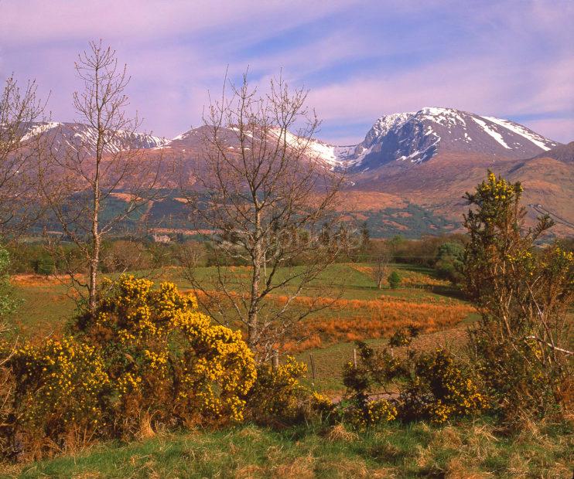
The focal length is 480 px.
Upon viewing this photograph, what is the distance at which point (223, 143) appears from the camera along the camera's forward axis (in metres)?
11.5

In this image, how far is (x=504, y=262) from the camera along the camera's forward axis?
9.35 metres

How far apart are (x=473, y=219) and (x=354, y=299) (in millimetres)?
50812

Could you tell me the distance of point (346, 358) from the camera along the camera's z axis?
30297mm

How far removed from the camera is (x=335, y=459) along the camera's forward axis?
637cm

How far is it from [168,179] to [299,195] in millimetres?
3722

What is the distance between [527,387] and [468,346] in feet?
4.74

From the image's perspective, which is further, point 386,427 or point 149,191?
point 149,191

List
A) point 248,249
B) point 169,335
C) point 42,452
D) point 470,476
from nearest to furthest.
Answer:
point 470,476
point 42,452
point 169,335
point 248,249

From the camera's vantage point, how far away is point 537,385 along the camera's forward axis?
8.39 metres

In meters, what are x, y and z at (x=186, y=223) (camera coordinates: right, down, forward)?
(-2.48, -0.39, 11.88)

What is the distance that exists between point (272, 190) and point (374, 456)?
254 inches

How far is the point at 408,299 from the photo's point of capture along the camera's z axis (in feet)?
213

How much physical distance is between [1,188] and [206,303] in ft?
26.0

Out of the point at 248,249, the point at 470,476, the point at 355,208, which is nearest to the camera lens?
the point at 470,476

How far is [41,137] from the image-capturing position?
14.3 m

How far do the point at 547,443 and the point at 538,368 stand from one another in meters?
2.08

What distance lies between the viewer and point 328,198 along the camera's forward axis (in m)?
11.2

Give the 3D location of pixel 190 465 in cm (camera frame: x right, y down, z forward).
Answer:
(-122, 287, 613)

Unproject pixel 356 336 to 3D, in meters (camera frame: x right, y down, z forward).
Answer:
(5.72, 8.02, 39.88)

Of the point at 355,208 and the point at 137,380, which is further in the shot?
the point at 355,208

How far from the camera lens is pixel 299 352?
115 feet

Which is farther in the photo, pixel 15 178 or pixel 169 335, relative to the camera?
pixel 15 178
